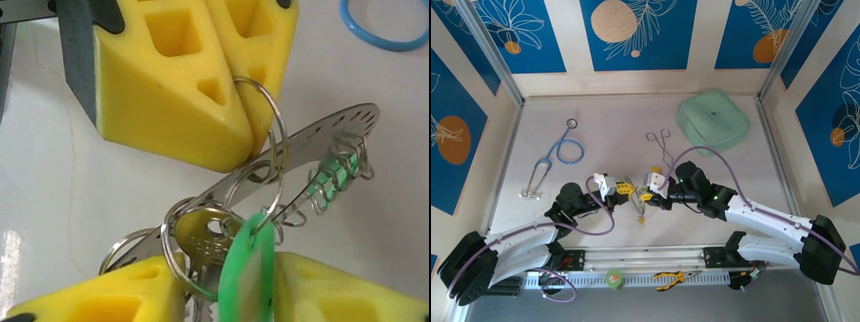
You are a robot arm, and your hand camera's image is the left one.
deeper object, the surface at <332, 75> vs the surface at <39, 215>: the surface at <332, 75>
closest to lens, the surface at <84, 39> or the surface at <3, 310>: the surface at <84, 39>
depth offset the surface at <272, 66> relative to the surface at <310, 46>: -12.2 inches
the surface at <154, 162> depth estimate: 12.3 inches
